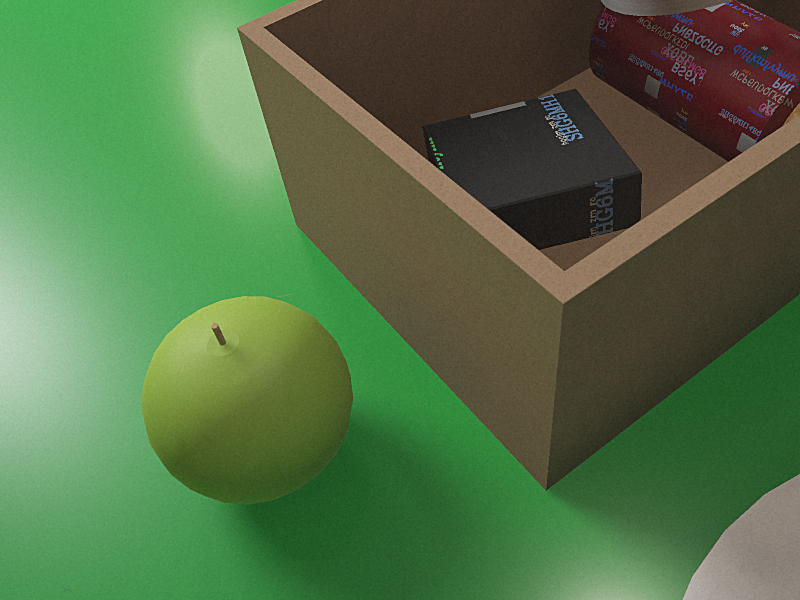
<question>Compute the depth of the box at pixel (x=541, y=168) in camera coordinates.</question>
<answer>31.8 centimeters.</answer>
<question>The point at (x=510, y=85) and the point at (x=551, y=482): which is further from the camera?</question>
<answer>The point at (x=510, y=85).</answer>
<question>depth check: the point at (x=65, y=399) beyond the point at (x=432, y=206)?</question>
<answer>Yep.</answer>
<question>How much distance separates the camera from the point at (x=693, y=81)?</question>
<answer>35.8 centimeters.</answer>
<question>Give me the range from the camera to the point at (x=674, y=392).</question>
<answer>32.7 centimeters.</answer>
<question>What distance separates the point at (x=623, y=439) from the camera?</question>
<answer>31.6 centimeters.</answer>
